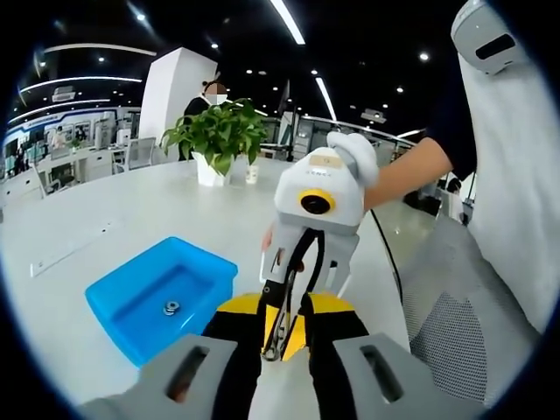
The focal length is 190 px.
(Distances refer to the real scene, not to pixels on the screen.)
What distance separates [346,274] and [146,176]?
91.0cm

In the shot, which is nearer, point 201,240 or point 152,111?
point 201,240

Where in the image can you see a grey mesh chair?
(472,325)

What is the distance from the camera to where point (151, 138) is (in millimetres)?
1822

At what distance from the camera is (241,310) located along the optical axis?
0.085 meters

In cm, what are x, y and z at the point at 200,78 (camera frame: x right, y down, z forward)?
(-152.2, -243.2, 250.0)

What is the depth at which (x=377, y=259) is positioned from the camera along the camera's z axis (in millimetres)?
357

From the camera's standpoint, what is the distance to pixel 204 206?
48.4cm

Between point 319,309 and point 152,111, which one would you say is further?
point 152,111

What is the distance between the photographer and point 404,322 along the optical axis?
194 mm

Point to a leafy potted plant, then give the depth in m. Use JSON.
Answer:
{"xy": [214, 141], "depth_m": 0.544}

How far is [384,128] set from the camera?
4.729 m

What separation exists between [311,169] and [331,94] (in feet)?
17.042

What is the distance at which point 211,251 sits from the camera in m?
0.304

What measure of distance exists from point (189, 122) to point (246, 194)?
36.0 centimetres

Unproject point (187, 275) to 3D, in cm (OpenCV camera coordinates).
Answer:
(-14.3, 9.6, 23.7)

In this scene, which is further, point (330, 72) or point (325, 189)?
point (330, 72)

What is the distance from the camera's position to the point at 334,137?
0.148m

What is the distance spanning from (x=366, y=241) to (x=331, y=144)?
349 millimetres
